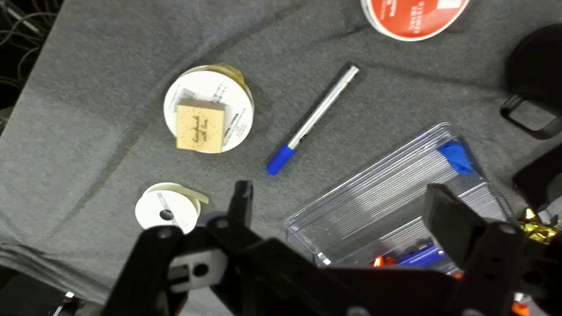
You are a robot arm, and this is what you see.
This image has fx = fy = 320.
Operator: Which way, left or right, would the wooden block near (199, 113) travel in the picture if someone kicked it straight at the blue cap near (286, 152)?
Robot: right
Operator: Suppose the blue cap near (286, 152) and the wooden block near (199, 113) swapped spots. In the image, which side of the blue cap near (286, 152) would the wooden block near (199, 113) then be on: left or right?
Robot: right
